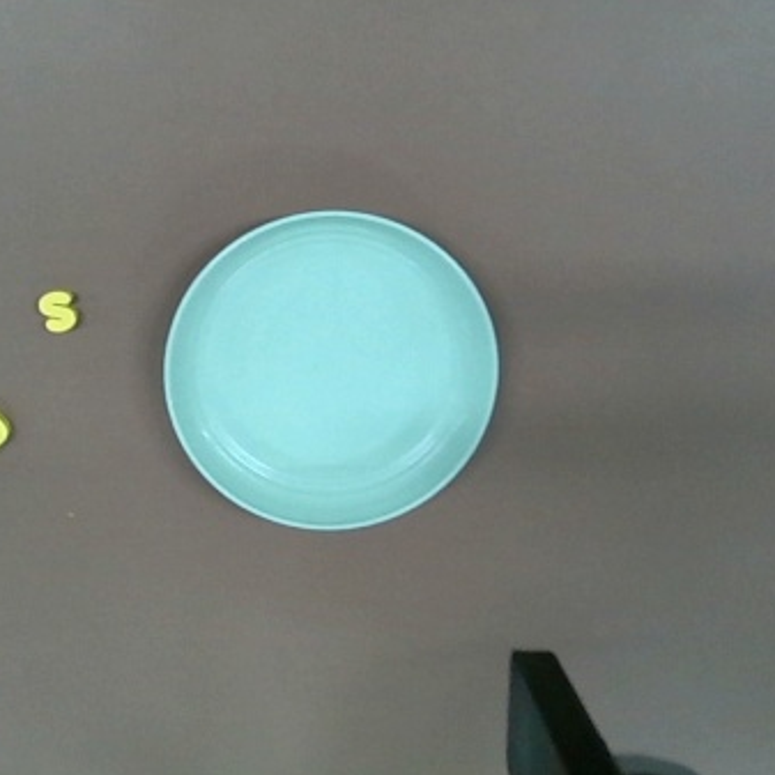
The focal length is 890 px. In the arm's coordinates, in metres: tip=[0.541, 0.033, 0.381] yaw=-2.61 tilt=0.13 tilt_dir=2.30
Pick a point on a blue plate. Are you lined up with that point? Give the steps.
Blue plate: at (334, 353)
Spot straight below the gripper: (273, 289)
Offset right in the picture: about 0.036 m
Offset up in the picture: about -0.041 m
Picture right, in the arm's axes = (cos(yaw), sin(yaw)) = (cos(-2.61), sin(-2.61)) = (-0.862, -0.507)
Picture up, in the arm's axes = (-sin(yaw), cos(yaw)) = (0.507, -0.862)
Move = offset right * picture right + offset up * picture up = 0.036 * (-0.862, -0.507) + (-0.041) * (0.507, -0.862) = (-0.052, 0.017) m
Goal = tip + move = (0.541, 0.033) + (-0.052, 0.017) = (0.489, 0.050) m
Length of the move = sqrt((-0.052)^2 + 0.017^2) = 0.055 m
Lined up (within 0.02 m)? 0.055 >= 0.02, so no
